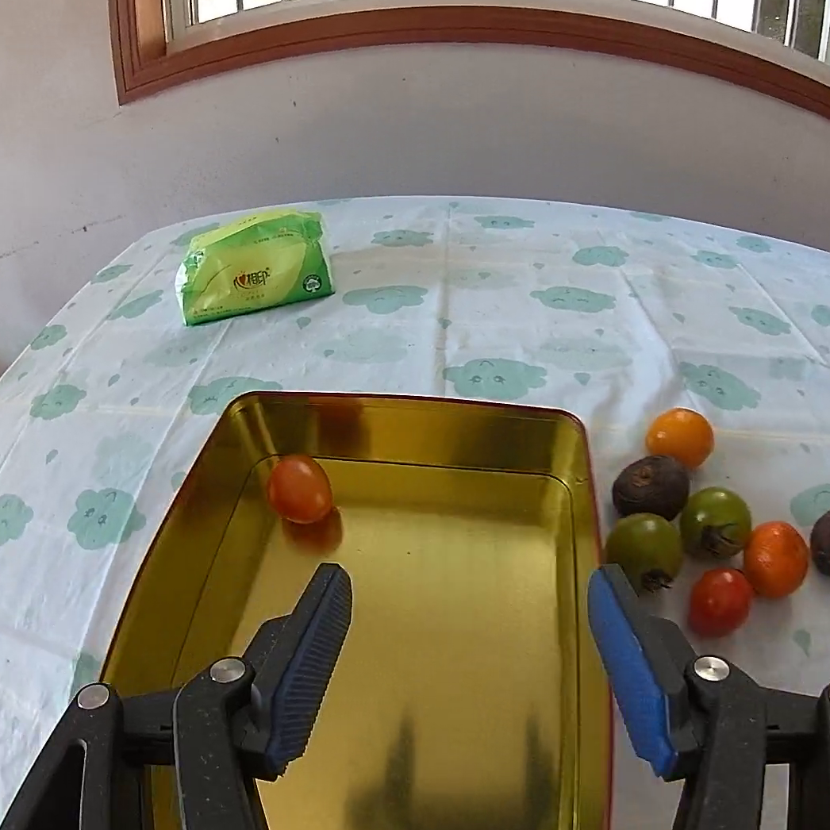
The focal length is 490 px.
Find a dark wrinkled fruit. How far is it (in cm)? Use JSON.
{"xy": [652, 483], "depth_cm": 22.8}
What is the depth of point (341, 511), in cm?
24.1
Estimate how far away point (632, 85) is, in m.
0.606
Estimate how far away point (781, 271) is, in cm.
49.0
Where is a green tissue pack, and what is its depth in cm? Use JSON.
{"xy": [259, 261], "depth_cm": 35.2}
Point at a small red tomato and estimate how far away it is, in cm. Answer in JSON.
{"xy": [299, 490], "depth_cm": 22.0}
